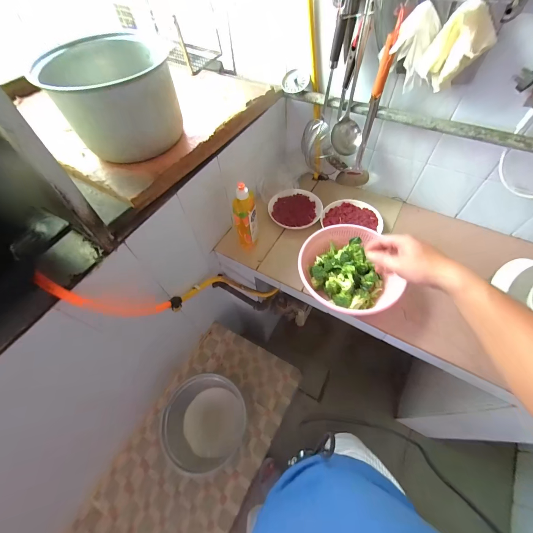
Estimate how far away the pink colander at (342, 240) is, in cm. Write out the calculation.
Endpoints: (301, 281), (406, 282)
Actual size ≈ 26.8 cm
Apparent size = √((406 − 301)² + (282 − 281)²) = 105 px
Focal length ≈ 250 px
Distance = focal length × actual size / apparent size = 250 × 26.8 / 105 = 63.8 cm
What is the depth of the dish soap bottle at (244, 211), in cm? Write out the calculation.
Endpoints: (240, 181), (247, 248)
Actual size ≈ 18.0 cm
Apparent size = √((247 − 240)² + (248 − 181)²) = 67 px
Distance = focal length × actual size / apparent size = 250 × 18.0 / 67 = 67.2 cm
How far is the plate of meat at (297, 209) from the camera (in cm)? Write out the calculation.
Endpoints: (267, 209), (322, 209)
Actual size ≈ 17.8 cm
Apparent size = 322 − 267 = 55 px
Distance = focal length × actual size / apparent size = 250 × 17.8 / 55 = 80.9 cm
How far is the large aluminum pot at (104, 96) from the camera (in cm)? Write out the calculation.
Endpoints: (27, 78), (173, 79)
Actual size ≈ 29.3 cm
Apparent size = √((173 − 27)² + (79 − 78)²) = 146 px
Distance = focal length × actual size / apparent size = 250 × 29.3 / 146 = 50.2 cm
